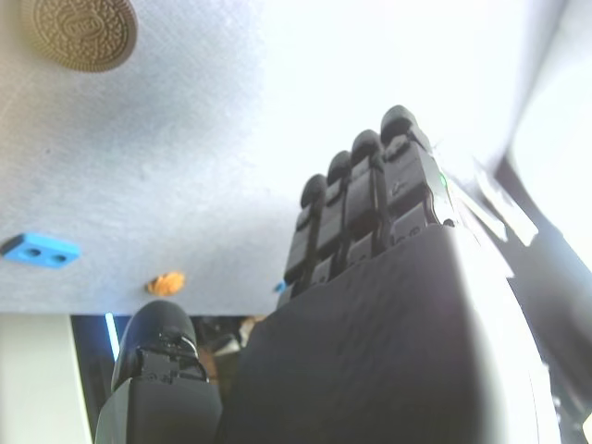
What distance is the surface at 192,209 from the camera at? In m, please.
0.289 m.
Could you estimate how far the surface at 277,34 is from the camera? In m, please.
0.192 m.
Given 0.5 m, is the surface at 8,221 nearer the camera than that? Reply YES or NO.
YES.
how far is the surface at 8,221 from the surface at 170,194 in real life
In m, please.
0.106 m.
